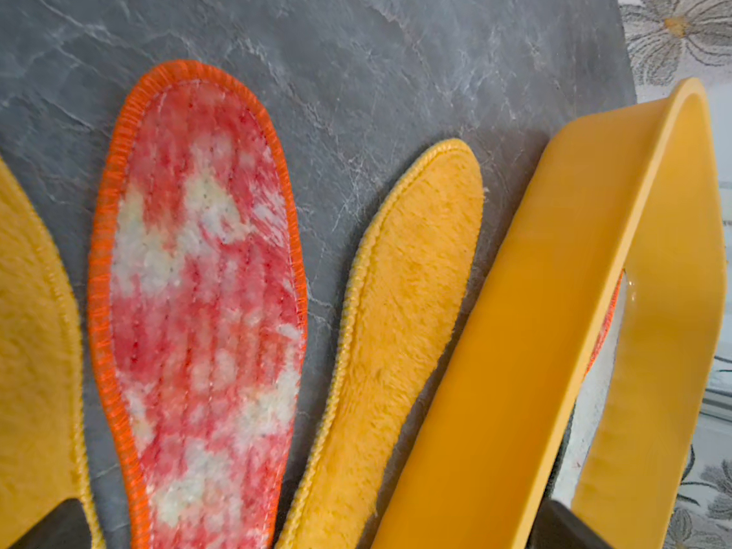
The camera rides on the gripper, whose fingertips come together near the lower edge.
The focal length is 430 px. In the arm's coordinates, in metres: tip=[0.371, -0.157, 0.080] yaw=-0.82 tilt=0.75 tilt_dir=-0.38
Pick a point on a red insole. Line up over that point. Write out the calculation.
Red insole: pixel (195, 261)
Spot straight below the gripper: (195, 419)
Error right in the picture: about 0.003 m
Error up in the picture: about 0.049 m
Picture right, in the arm's axes = (cos(yaw), sin(yaw)) = (cos(-0.82), sin(-0.82)) = (0.682, -0.731)
Picture up, in the arm's axes = (-sin(yaw), cos(yaw)) = (0.731, 0.682)
Move = error right * picture right + error up * picture up = 0.003 * (0.682, -0.731) + 0.049 * (0.731, 0.682) = (0.038, 0.031) m
Target = tip + move = (0.371, -0.157) + (0.038, 0.031) = (0.409, -0.126) m
Distance to move = sqrt(0.038^2 + 0.031^2) = 0.049 m
Lined up to begin with (within 0.02 m)? 0.049 >= 0.02, so no
